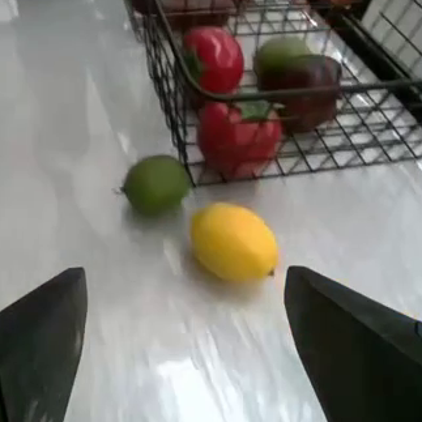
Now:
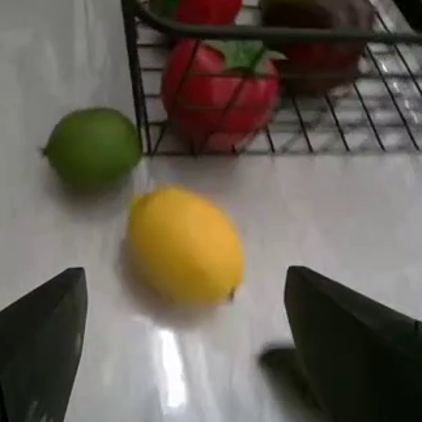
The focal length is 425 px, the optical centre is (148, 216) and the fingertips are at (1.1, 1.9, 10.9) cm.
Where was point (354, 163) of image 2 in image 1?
[345, 176]
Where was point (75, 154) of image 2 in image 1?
[144, 189]
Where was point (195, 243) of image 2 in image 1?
[241, 237]
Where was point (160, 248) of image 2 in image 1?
[216, 243]
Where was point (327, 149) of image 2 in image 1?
[322, 168]
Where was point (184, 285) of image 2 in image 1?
[237, 265]
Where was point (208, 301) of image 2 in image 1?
[252, 279]
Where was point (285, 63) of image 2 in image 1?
[283, 110]
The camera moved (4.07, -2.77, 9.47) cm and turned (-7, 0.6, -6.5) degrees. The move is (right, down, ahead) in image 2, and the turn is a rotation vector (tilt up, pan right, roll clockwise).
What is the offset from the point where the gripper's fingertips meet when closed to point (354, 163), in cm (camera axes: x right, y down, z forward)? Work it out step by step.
In image 1: (345, 176)
Lens distortion: small
With the camera's turn undone = (345, 176) rotated by (7, -0.6, 6.5) degrees = (349, 146)
Shift in y = 146 - 163 = -17 px
Pixels from centre = 146 - 216 = -70 px
Depth = (focal length * move down - pixels from centre * move ahead) / shift = (425 * (-2.77) - (-70) * 9.47) / (-17) = (-1177.25 - (-662.9)) / (-17) = -514.35 / (-17) = 30.3 cm
Right of the camera ~ 14.9 cm
Down from the camera ~ -3.8 cm
From the fingertips = (right, down, depth) - fingertips = (14.9, -3.8, 30.3) - (1.1, 1.9, 10.9) = (13.8, -5.7, 19.4) cm
If I closed now, would that point be between the fingertips? no
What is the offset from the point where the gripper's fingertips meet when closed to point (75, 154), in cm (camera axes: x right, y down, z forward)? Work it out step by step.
In image 1: (144, 189)
Lens distortion: small
With the camera's turn undone = (144, 189) rotated by (7, -0.6, 6.5) degrees = (146, 136)
Shift in x = 146 - 75 = 71 px
Pixels from centre = 146 - 148 = -2 px
Depth = (focal length * move right - pixels from centre * move ahead) / shift = (425 * 4.07 - (-2) * 9.47) / 71 = (1729.75 - (-18.94)) / 71 = 1748.69 / 71 = 24.6 cm
Right of the camera = (x - centre x) * depth / focal length = (75 - 148) * 24.6 / 425 = -4.2 cm
Down from the camera = (y - centre y) * depth / focal length = (154 - 216) * 24.6 / 425 = -3.6 cm
From the fingertips = (right, down, depth) - fingertips = (-4.2, -3.6, 24.6) - (1.1, 1.9, 10.9) = (-5.3, -5.5, 13.7) cm
If I closed now, would that point be between the fingertips? no
